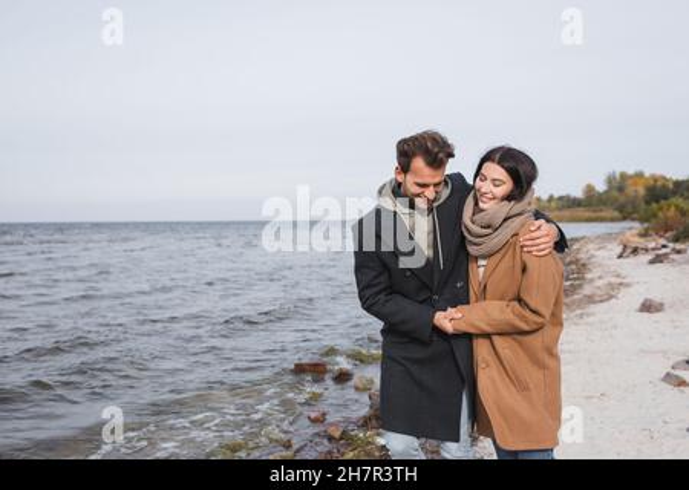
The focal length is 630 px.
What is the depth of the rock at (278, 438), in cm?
759.4
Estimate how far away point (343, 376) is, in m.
10.508
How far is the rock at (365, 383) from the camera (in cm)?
985.9
